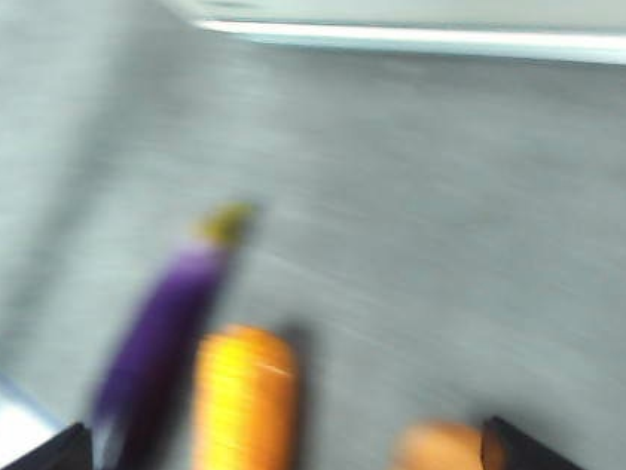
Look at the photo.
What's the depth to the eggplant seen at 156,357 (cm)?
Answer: 40.8 cm
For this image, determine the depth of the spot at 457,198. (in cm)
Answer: 35.5 cm
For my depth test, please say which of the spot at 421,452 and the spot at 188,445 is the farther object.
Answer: the spot at 188,445
